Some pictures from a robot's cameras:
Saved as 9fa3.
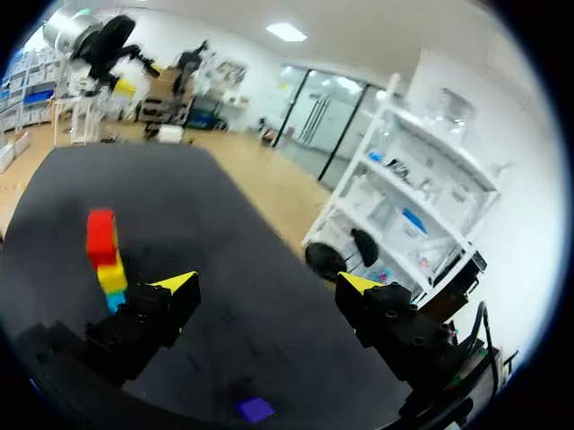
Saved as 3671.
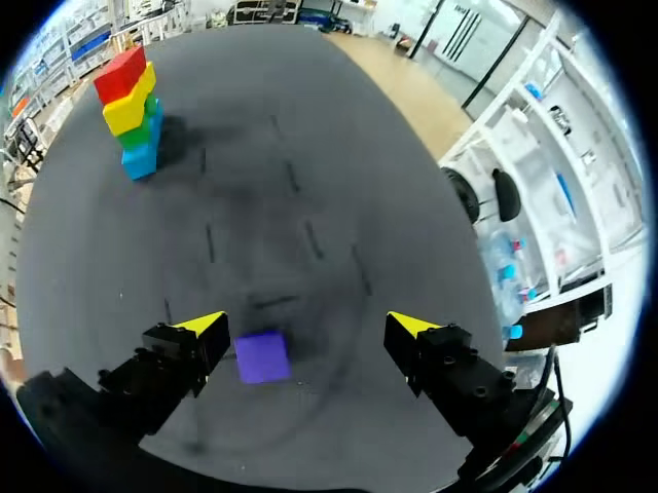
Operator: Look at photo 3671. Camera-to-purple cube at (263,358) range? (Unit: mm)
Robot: Around 114 mm.
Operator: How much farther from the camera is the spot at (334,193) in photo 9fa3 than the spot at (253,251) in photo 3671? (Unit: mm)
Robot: 1321 mm.
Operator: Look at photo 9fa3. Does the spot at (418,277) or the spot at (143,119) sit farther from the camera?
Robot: The spot at (143,119).
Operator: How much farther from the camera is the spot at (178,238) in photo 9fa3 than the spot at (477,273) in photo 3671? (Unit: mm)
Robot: 113 mm.
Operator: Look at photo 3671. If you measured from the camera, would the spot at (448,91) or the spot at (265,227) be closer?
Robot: The spot at (265,227).
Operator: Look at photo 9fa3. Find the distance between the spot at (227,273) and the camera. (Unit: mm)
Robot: Around 311 mm.
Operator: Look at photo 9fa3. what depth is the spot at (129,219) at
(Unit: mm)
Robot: Around 295 mm.
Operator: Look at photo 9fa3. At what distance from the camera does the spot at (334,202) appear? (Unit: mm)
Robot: Around 1503 mm.
